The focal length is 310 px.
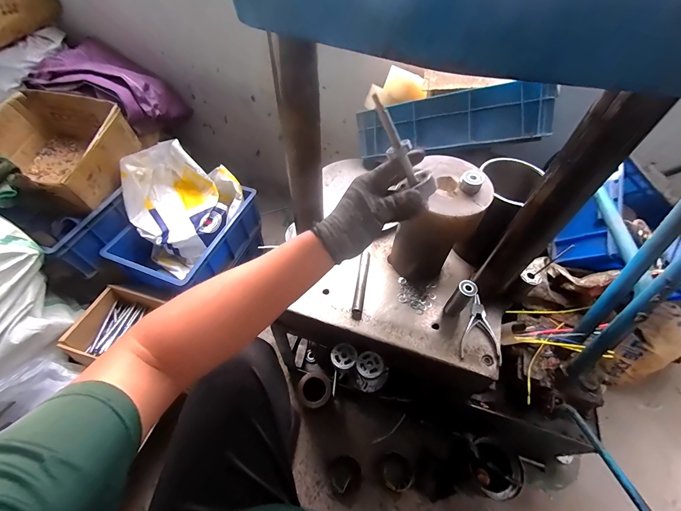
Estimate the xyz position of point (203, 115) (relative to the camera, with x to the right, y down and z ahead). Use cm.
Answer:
(-57.6, -58.5, 128.3)

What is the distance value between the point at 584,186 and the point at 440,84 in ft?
1.41

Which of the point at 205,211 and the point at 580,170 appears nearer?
the point at 580,170

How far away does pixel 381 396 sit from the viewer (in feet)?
2.97

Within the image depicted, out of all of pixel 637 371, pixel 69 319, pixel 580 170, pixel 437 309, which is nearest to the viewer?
pixel 580 170

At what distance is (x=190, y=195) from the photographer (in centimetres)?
100.2

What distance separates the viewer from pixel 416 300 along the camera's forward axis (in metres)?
0.62

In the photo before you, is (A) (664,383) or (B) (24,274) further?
(A) (664,383)

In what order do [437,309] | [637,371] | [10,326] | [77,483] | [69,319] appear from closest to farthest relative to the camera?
[77,483], [437,309], [10,326], [69,319], [637,371]

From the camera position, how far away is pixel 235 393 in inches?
18.75

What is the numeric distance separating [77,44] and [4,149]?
0.52m

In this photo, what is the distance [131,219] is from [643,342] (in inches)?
59.39

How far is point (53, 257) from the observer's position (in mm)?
775

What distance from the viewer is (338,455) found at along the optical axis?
821 mm

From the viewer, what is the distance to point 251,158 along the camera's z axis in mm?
1365

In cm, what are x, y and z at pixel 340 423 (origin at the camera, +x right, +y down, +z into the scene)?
(0.1, 46.9, 85.5)

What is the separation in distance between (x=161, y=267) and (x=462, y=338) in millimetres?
898

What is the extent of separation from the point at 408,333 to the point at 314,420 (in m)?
0.48

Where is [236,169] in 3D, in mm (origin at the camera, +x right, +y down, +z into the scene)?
(-473, -393, 1396)

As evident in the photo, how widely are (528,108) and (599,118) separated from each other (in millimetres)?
332

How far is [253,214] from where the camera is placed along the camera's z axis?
1075mm

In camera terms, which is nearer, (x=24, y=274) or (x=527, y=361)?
(x=527, y=361)

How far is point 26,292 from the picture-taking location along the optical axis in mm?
725
